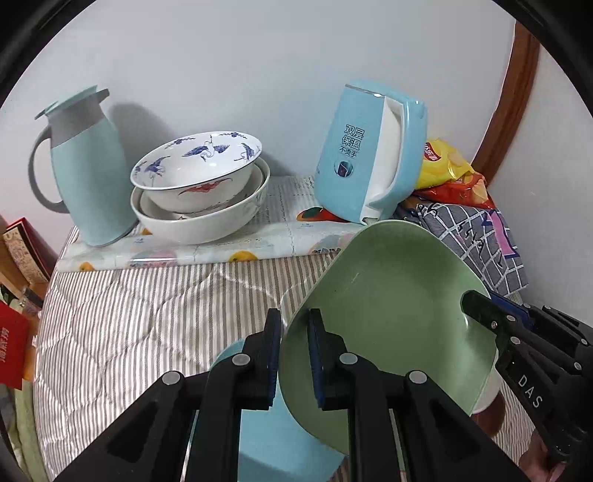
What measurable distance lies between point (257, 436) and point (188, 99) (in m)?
0.445

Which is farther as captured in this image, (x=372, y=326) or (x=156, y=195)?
(x=156, y=195)

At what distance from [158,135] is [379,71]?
1.284 ft

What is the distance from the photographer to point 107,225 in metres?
0.254

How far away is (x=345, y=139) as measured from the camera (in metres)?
0.261

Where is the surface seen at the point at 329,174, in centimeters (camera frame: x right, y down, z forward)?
(5.2, -11.8, 30.6)

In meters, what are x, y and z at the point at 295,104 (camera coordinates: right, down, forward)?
(0.005, -0.251, 0.312)

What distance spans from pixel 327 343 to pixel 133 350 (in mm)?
235

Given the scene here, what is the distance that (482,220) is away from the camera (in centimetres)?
28.9

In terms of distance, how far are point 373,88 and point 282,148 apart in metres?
0.203

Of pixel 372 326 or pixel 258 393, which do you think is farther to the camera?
pixel 372 326

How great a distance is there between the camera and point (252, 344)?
0.090 m

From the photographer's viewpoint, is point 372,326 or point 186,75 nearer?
point 372,326

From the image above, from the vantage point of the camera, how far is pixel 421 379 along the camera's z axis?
0.064m

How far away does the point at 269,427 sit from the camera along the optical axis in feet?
0.555

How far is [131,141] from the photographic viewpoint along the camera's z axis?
0.923ft

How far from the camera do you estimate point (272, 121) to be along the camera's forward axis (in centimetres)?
32.9

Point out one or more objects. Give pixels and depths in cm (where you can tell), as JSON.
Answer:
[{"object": "fruit-print mat", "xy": [222, 248], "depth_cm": 26.9}, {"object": "bigger white bowl", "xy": [200, 219], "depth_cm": 21.4}, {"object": "blue-and-red patterned bowl", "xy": [196, 167], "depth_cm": 32.3}, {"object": "light blue jug", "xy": [85, 178]}, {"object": "pale green plate", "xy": [389, 315], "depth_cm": 14.2}, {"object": "light blue plate", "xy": [274, 438], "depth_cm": 16.3}]
